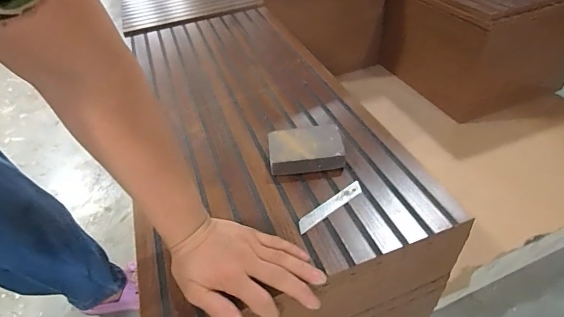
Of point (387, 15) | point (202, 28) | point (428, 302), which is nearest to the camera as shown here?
point (428, 302)

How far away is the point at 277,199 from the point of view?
17.70 inches

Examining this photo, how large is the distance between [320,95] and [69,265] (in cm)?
51.4

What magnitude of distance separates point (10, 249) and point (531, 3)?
44.13 inches

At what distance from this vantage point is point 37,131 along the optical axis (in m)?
1.343

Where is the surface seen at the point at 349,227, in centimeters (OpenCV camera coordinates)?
(7.8, 7.9, 41.3)

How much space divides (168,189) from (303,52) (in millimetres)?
507

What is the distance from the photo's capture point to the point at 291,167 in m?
0.473

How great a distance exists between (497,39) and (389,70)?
1.172 feet

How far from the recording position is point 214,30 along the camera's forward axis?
0.874m

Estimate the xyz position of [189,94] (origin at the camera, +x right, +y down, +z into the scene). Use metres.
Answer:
(-0.166, -0.114, 0.643)

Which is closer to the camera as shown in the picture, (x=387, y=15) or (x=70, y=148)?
(x=387, y=15)

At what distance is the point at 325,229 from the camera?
41.3cm

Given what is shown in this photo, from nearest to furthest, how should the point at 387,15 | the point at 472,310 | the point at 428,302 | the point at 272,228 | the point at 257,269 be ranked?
1. the point at 257,269
2. the point at 272,228
3. the point at 428,302
4. the point at 472,310
5. the point at 387,15

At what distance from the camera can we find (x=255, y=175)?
0.484 metres

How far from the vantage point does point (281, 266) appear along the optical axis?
361 mm

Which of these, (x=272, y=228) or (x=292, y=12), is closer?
(x=272, y=228)

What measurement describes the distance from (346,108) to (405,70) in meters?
0.644

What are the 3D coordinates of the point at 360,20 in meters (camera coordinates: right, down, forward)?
(0.240, -0.420, 1.086)

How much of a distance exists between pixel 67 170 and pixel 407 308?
116.0 centimetres

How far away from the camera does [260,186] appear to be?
47.0cm

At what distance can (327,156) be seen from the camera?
0.466 m

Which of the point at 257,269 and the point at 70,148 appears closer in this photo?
the point at 257,269
